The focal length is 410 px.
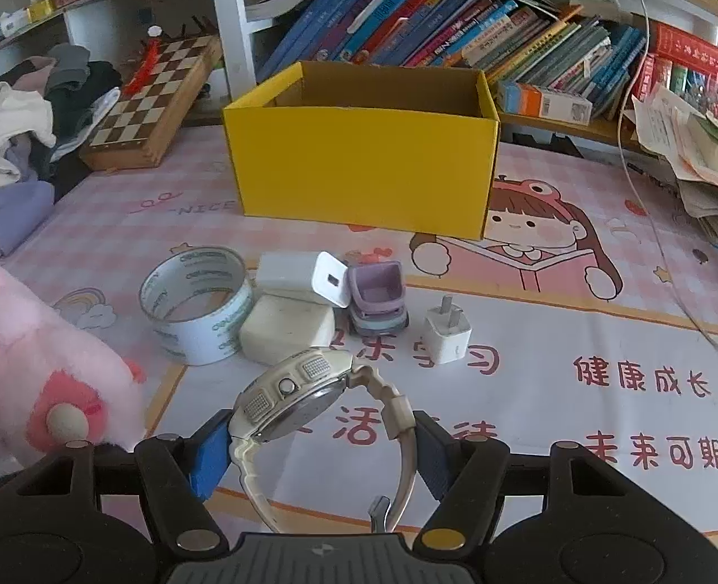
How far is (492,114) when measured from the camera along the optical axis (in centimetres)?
32.1

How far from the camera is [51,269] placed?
14.46 inches

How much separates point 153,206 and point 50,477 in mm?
445

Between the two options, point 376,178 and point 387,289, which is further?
point 376,178

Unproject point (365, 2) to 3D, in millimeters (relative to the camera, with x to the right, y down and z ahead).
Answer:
(23, -457, 544)

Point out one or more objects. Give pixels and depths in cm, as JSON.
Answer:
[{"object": "chessboard", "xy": [149, 104], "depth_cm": 52.9}, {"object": "white plug adapter", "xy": [448, 328], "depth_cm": 26.1}, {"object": "small purple toy", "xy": [379, 296], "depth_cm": 27.8}, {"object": "yellow cardboard box", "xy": [362, 166], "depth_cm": 34.9}, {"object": "cream block", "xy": [287, 331], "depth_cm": 26.1}, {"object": "cream wristwatch", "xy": [300, 394], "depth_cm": 12.2}]

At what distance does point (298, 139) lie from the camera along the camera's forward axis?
0.343 metres

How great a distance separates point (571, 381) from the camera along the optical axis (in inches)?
10.26

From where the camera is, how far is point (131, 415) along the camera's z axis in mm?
125

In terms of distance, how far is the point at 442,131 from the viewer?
312 mm

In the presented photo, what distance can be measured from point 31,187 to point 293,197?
376 millimetres

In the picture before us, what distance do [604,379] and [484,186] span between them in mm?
183

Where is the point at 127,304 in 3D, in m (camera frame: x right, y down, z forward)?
(-0.200, 0.008, 0.323)

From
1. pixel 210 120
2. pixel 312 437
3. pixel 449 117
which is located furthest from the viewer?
pixel 210 120

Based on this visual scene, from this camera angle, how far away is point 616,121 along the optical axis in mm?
566

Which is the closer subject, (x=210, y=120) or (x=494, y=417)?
(x=494, y=417)

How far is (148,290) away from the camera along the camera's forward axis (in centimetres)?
28.0

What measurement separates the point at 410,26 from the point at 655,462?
63.8 cm
